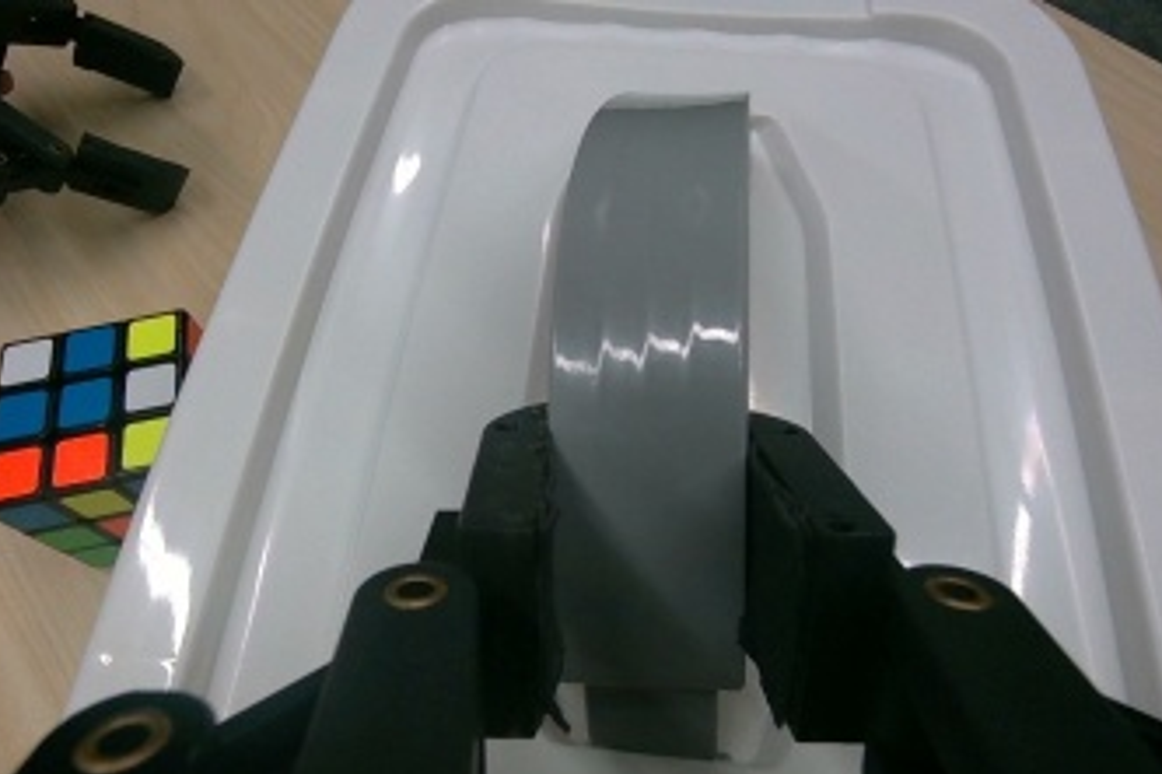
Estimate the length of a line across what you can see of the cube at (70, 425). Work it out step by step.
Actual size ~ 6.5 cm
Opposite edges: (31, 535), (107, 325)
Size in the image = sqrt((107 - 31)**2 + (535 - 325)**2) = 223 px
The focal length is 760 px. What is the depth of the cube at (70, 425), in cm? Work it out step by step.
Distance from the camera = focal length * actual size / size in the image = 760 * 6.5 / 223 = 22.2 cm
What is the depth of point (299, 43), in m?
0.378
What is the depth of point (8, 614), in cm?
24.7
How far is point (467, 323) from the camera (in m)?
0.201
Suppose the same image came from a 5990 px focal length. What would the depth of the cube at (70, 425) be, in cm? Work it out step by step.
Distance from the camera = focal length * actual size / size in the image = 5990 * 6.5 / 223 = 174.6 cm
